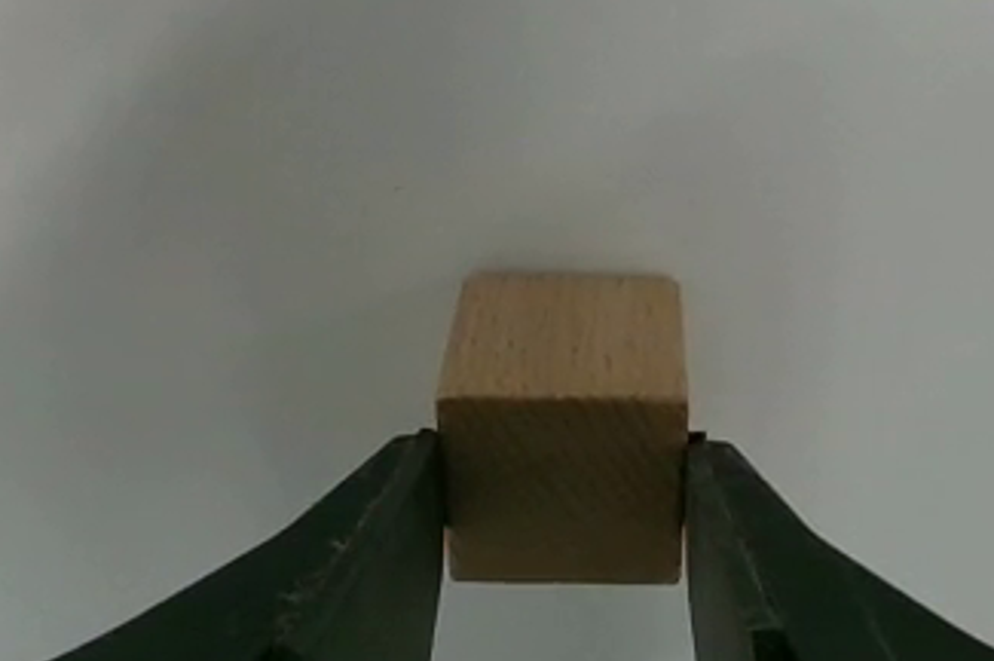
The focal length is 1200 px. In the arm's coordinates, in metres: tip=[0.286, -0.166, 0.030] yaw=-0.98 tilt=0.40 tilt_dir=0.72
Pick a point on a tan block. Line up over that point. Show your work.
Tan block: pixel (564, 402)
Spot straight below the gripper: (559, 459)
Error right in the image ~ 0.002 m
Error up in the image ~ 0.012 m
Image right, in the arm's axes = (cos(yaw), sin(yaw)) = (cos(-0.98), sin(-0.98)) = (0.557, -0.830)
Image up, in the arm's axes = (-sin(yaw), cos(yaw)) = (0.830, 0.557)
Move = error right * image right + error up * image up = 0.002 * (0.557, -0.830) + 0.012 * (0.830, 0.557) = (0.011, 0.005) m
Target = tip + move = (0.286, -0.166) + (0.011, 0.005) = (0.297, -0.161) m
Distance to move = sqrt(0.011**2 + 0.005**2) = 0.012 m
Lined up already (within 0.02 m)? 0.012 < 0.02, so yes
